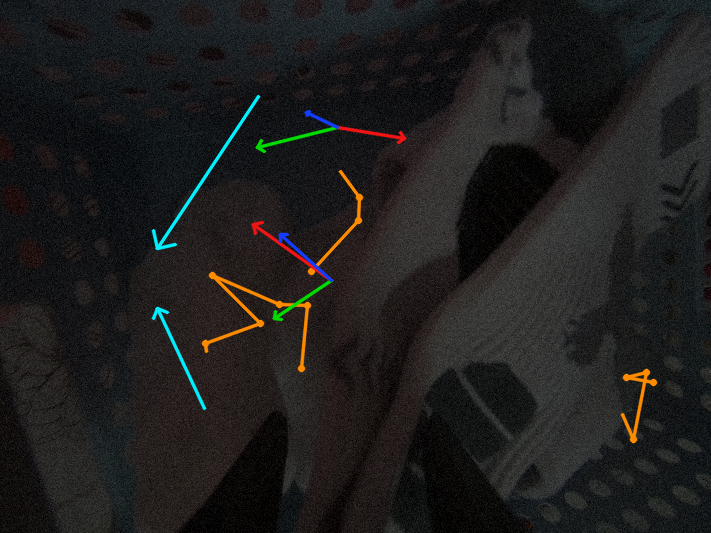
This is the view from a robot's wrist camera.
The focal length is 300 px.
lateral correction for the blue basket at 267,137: left
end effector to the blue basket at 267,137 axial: 9.2 centimeters
